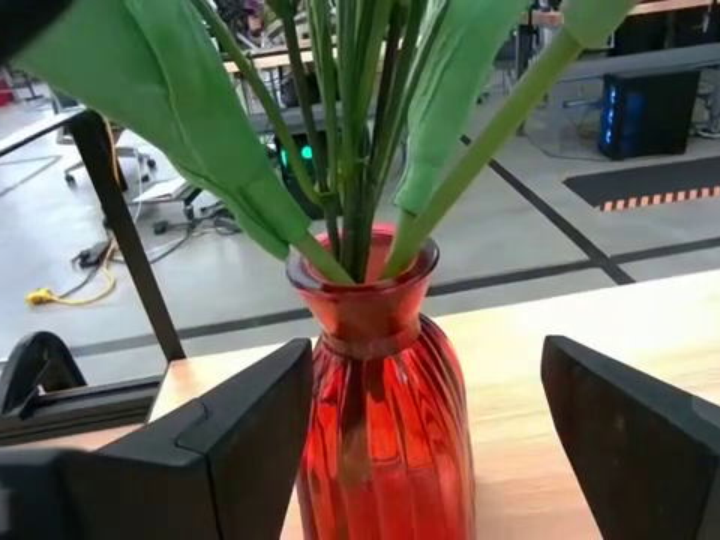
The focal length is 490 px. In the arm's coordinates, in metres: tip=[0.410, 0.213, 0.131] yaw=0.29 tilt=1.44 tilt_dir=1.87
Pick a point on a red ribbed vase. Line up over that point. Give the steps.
Red ribbed vase: pixel (383, 405)
Going straight down, the gripper lands at: (431, 425)
Error right in the image ≈ -0.011 m
Error up in the image ≈ 0.000 m
Image right, in the arm's axes = (cos(yaw), sin(yaw)) = (cos(0.29), sin(0.29)) = (0.958, 0.286)
Image up, in the arm's axes = (-sin(yaw), cos(yaw)) = (-0.286, 0.958)
Move = error right * image right + error up * image up = -0.011 * (0.958, 0.286) + 0.000 * (-0.286, 0.958) = (-0.011, -0.003) m
Target = tip + move = (0.410, 0.213) + (-0.011, -0.003) = (0.399, 0.210) m
Distance to move = sqrt((-0.011)^2 + (-0.003)^2) = 0.011 m
Lined up before the move (within 0.02 m)? 0.011 < 0.02, so yes
